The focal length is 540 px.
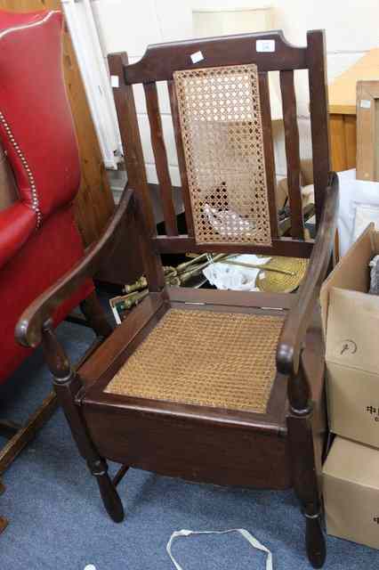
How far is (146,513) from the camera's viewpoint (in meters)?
1.37

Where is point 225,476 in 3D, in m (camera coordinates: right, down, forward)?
(0.07, 0.38, 1.06)

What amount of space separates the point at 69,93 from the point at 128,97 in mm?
840

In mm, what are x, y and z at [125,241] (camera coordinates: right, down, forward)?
(-246, -167, 2088)

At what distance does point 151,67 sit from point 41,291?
69cm

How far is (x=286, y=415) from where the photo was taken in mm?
923

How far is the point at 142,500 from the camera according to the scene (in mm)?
1408

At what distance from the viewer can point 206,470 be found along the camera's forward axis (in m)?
1.07

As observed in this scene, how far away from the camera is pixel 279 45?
1.04 metres

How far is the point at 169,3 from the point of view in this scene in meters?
1.75

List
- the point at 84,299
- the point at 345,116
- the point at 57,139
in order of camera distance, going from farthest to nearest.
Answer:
the point at 84,299, the point at 57,139, the point at 345,116

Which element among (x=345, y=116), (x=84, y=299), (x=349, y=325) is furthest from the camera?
(x=84, y=299)

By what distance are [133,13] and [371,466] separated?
1590 millimetres

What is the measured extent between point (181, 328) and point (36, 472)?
2.21 feet

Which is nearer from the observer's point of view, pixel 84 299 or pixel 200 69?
pixel 200 69

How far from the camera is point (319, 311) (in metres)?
1.17

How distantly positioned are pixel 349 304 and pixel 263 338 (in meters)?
0.25

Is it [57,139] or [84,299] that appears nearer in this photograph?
[57,139]

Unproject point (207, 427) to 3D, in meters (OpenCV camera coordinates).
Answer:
(0.03, 0.26, 1.01)

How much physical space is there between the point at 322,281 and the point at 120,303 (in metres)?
0.91

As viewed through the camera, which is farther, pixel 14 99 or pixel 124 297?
pixel 124 297

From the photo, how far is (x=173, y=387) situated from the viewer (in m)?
1.10

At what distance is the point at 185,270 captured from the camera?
183 centimetres
